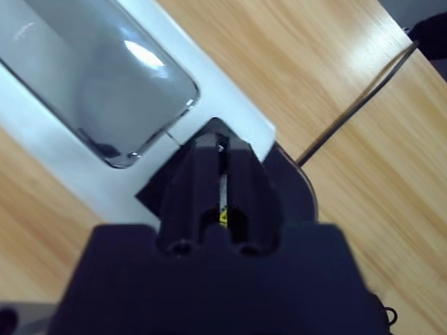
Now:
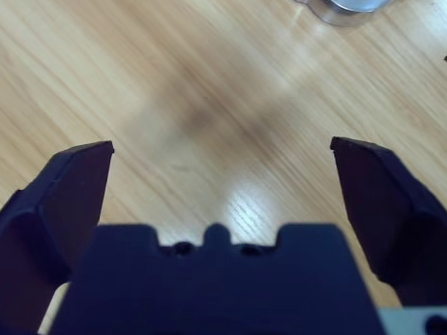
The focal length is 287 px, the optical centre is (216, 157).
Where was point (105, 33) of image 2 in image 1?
[18, 253]
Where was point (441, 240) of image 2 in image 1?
on the gripper
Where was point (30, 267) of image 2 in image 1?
on the gripper
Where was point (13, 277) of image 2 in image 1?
on the gripper
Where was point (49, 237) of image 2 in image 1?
on the gripper
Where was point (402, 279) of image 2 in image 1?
on the gripper
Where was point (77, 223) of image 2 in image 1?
on the gripper
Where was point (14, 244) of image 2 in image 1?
on the gripper
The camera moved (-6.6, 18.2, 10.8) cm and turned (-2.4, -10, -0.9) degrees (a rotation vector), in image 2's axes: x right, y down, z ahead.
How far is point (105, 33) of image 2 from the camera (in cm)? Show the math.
In image 1: (18, 253)
Lens distortion: small
Without the rotation = (18, 253) rotated by (2.4, 10, 0.9) degrees = (85, 229)
Disparity in y = 229 - 33 = 196 px
Pixels from centre = 229 - 157 = 72 px
Depth = (focal length * move down - pixels from centre * move ahead) / disparity = (287 * 18.2 - 72 * 10.8) / 196 = (5223.4 - 777.6) / 196 = 4445.8 / 196 = 22.7 cm
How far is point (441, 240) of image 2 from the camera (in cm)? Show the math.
In image 1: it moves with the camera, so can't triangulate
Depth by eye: about 6.7 cm
